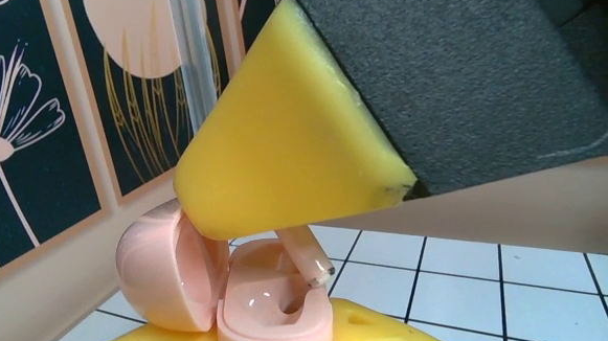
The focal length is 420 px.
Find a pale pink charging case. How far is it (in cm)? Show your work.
Pixel: (174, 270)
Edges: (138, 313), (204, 237)
Apparent span = sqrt((204 - 138)^2 + (313 - 237)^2) = 101 px
Real span ≈ 1.7 cm
Depth = focal length * real span / apparent span = 420 * 1.7 / 101 = 7.1 cm
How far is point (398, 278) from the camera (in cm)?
54.8
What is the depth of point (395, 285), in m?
0.537
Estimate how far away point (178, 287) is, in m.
0.067
